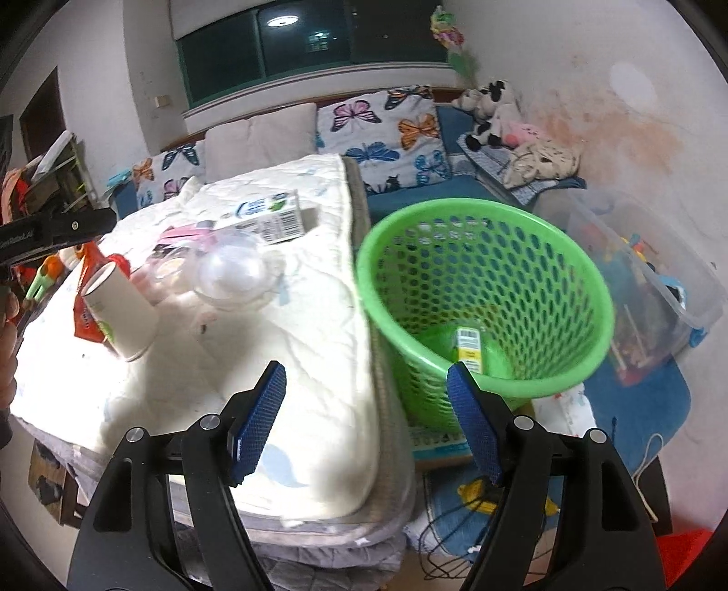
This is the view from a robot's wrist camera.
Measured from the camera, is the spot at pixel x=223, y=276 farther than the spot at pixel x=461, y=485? no
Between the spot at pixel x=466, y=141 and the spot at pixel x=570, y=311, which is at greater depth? spot at pixel x=466, y=141
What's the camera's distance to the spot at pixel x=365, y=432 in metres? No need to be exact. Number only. 0.16
